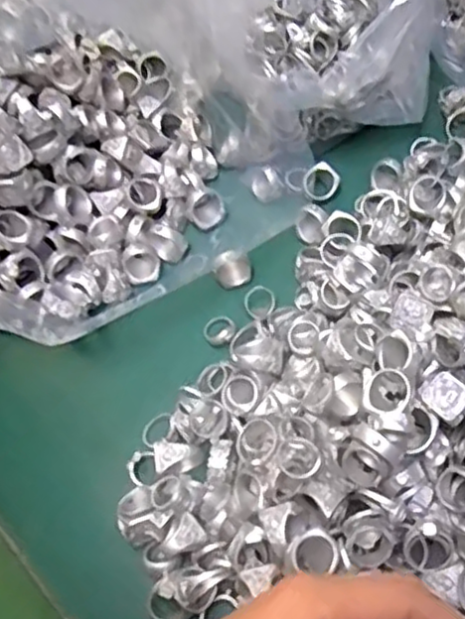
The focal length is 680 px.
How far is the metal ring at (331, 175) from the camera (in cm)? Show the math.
Opposite edges: (307, 196), (334, 169)
Actual size ~ 2.8 cm
Size in pixels = sqrt((334 - 307)**2 + (196 - 169)**2) = 38 px
Distance = focal length * actual size / size in pixels = 680 * 2.8 / 38 = 50.1 cm
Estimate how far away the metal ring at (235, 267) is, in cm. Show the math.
Opposite edges: (212, 269), (253, 269)
Actual size ~ 2.7 cm
Size in pixels = 253 - 212 = 41 px
Distance = focal length * actual size / size in pixels = 680 * 2.7 / 41 = 44.8 cm
